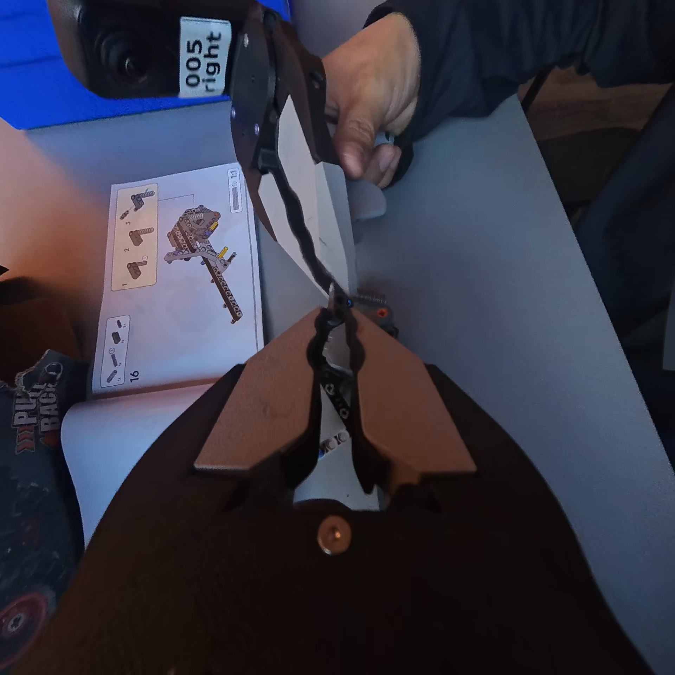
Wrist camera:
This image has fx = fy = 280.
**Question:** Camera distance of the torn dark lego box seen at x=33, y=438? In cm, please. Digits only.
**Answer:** 16.5

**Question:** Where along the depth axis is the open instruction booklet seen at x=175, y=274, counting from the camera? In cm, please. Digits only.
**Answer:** 23.0

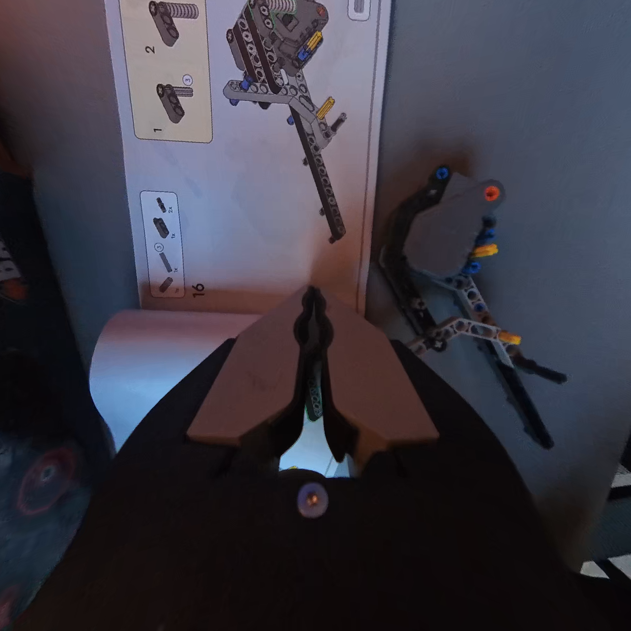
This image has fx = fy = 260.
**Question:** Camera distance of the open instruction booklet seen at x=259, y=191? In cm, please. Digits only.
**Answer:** 13.8

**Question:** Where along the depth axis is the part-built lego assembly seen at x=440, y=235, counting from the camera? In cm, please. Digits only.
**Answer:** 12.3

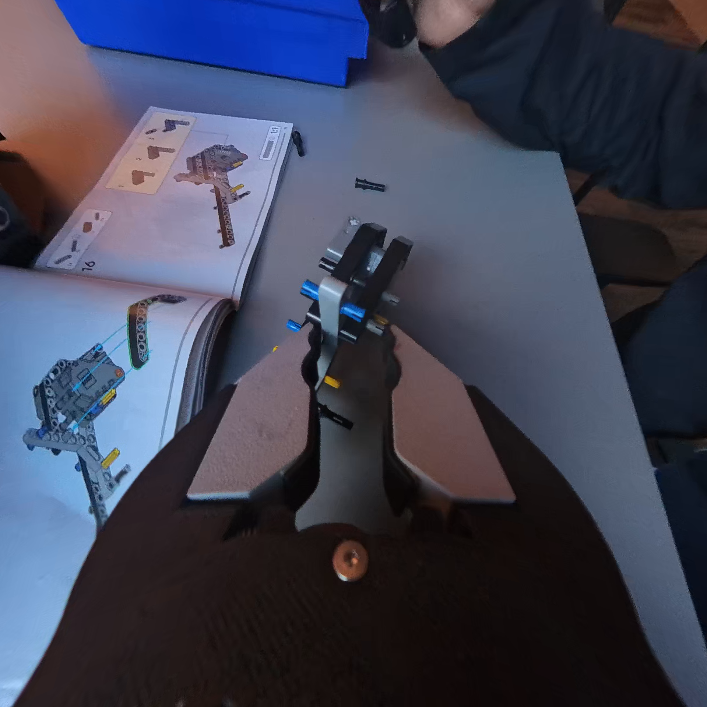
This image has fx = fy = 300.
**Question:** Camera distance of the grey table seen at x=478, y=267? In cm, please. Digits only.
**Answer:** 22.0

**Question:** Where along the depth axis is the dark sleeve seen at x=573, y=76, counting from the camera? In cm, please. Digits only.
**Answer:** 24.4

